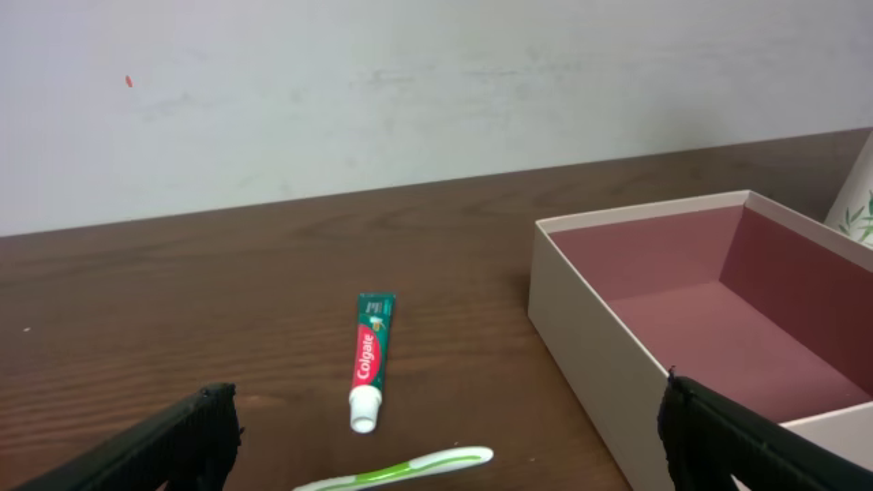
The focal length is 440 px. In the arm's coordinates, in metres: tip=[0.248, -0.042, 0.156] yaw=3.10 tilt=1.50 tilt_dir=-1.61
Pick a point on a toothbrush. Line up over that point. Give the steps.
Toothbrush: at (453, 458)
Where the gripper would land: below the image
Gap right in the image ~ 0.005 m
Gap up in the image ~ 0.096 m
Image right, in the arm's axes = (cos(yaw), sin(yaw)) = (cos(3.10), sin(3.10)) = (-0.999, 0.042)
Image up, in the arm's axes = (-sin(yaw), cos(yaw)) = (-0.042, -0.999)
Move = gap right * image right + gap up * image up = 0.005 * (-0.999, 0.042) + 0.096 * (-0.042, -0.999) = (-0.009, -0.096) m
Target = tip + move = (0.248, -0.042) + (-0.009, -0.096) = (0.239, -0.138) m
Distance to move = sqrt((-0.009)**2 + (-0.096)**2) = 0.096 m
Already lined up (within 0.02 m)? 0.096 >= 0.02, so no
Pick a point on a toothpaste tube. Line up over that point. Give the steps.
Toothpaste tube: at (374, 302)
Where the gripper would land: below the image
Gap right in the image ~ -0.060 m
Gap up in the image ~ 0.243 m
Image right, in the arm's axes = (cos(yaw), sin(yaw)) = (cos(3.10), sin(3.10)) = (-0.999, 0.042)
Image up, in the arm's axes = (-sin(yaw), cos(yaw)) = (-0.042, -0.999)
Move = gap right * image right + gap up * image up = -0.060 * (-0.999, 0.042) + 0.243 * (-0.042, -0.999) = (0.050, -0.245) m
Target = tip + move = (0.248, -0.042) + (0.050, -0.245) = (0.298, -0.287) m
Distance to move = sqrt(0.050**2 + (-0.245)**2) = 0.250 m
Already lined up (within 0.02 m)? 0.250 >= 0.02, so no
